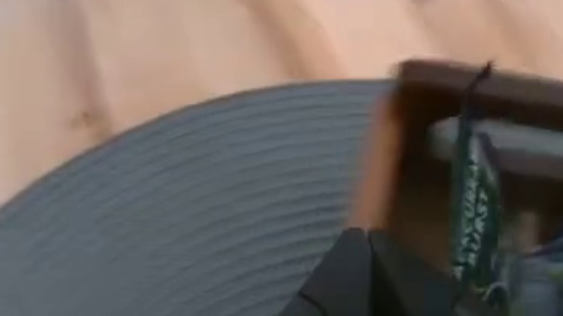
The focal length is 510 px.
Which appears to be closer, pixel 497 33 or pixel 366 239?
pixel 366 239

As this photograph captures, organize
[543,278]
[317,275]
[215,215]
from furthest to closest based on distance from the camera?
[215,215] > [543,278] > [317,275]

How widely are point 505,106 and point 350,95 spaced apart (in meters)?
0.088

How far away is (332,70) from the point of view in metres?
0.209

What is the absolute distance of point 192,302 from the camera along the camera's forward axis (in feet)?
0.544

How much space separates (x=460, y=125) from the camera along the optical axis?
0.409ft

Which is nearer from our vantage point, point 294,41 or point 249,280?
point 249,280

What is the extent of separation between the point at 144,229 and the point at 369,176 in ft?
0.296

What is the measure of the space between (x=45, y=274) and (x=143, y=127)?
6.2 cm

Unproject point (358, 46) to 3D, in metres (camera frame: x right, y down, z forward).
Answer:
(0.032, -0.047, 0.214)

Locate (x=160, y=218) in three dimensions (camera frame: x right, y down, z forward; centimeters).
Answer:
(-4.1, 2.1, 18.1)

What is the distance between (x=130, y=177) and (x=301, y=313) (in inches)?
5.37

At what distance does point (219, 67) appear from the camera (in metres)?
0.215

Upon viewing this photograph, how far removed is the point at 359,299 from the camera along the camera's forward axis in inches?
2.85

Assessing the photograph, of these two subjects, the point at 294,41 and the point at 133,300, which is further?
the point at 294,41

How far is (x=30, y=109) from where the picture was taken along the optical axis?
213 mm

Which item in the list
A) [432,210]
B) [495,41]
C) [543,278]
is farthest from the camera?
[495,41]

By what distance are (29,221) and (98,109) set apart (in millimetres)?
51

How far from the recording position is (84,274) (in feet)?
0.572

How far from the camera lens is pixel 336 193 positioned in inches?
7.09

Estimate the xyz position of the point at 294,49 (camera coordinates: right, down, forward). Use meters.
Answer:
(0.006, -0.045, 0.216)

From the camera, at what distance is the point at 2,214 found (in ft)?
0.618

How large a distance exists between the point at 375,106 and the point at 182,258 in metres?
0.090
